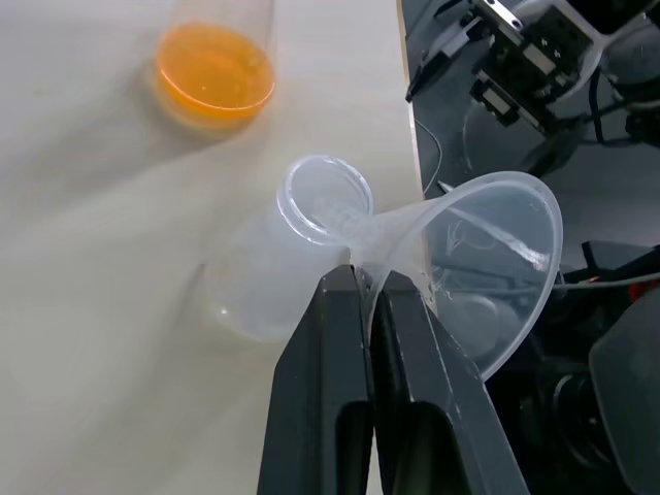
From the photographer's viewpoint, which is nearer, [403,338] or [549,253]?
[403,338]

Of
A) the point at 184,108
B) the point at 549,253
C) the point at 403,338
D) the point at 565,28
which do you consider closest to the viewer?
the point at 403,338

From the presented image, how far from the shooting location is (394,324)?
0.07 meters

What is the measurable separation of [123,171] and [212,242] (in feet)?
0.27

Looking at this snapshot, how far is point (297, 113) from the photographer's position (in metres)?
0.36

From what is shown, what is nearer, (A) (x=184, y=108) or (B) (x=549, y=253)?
(B) (x=549, y=253)

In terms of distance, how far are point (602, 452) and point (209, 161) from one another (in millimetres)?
430

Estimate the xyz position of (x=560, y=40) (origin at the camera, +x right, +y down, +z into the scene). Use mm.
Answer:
(137, -124, 233)

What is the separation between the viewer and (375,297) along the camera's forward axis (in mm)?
77

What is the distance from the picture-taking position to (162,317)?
254 millimetres

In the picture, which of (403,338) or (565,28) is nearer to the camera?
(403,338)

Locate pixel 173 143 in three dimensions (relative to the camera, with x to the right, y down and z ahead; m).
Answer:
(-0.120, -0.081, 0.307)

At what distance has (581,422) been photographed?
14.57 inches

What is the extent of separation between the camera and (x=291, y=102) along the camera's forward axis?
0.36 meters

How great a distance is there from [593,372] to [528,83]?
29.3cm

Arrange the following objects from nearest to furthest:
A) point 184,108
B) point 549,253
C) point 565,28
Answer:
1. point 549,253
2. point 565,28
3. point 184,108

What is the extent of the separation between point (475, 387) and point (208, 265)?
0.24 meters

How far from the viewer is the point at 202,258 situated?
0.912 ft

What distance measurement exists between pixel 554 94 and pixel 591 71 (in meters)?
0.02

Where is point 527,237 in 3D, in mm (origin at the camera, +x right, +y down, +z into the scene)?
(56, -3, 112)

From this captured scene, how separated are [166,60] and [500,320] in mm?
329

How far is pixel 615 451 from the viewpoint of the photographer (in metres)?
0.34

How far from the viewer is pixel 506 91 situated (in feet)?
0.85
